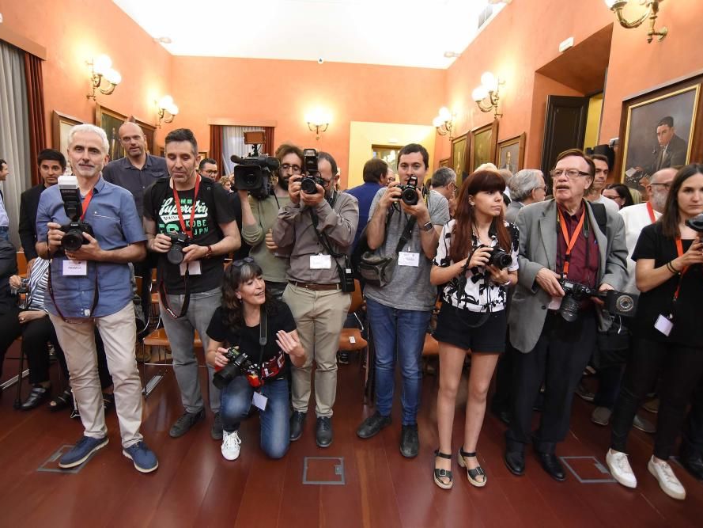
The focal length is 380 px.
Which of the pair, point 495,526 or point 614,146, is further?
point 614,146

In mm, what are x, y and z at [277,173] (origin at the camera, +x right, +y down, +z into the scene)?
(-458, -553, 2349)

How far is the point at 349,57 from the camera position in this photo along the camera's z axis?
947 cm

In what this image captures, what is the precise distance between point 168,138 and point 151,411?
1.79 meters

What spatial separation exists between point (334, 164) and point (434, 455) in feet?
5.92

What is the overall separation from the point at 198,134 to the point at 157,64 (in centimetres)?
165

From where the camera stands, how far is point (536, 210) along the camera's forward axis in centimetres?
200

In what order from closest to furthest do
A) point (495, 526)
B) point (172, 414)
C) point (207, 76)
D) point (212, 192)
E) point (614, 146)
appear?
1. point (495, 526)
2. point (212, 192)
3. point (172, 414)
4. point (614, 146)
5. point (207, 76)

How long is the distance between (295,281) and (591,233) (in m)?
1.54

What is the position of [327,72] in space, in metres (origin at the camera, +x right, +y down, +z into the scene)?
(-0.60, -4.73, 9.50)

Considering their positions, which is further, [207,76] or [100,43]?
[207,76]

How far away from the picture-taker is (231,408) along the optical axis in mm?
2061

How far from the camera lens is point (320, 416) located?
232 centimetres

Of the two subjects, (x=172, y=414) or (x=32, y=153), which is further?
(x=32, y=153)

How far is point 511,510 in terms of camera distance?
5.99 ft

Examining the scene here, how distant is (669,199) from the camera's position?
6.14 feet

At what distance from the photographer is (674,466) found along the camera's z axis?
2212 millimetres

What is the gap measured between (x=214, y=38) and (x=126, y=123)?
7.75 metres

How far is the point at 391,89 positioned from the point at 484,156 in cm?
363

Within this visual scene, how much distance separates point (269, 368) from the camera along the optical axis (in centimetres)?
208

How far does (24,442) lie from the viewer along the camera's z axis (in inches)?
85.2

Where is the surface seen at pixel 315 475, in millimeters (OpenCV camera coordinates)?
(-188, 1102, 2003)

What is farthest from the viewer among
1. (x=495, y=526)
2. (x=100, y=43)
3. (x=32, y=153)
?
(x=100, y=43)
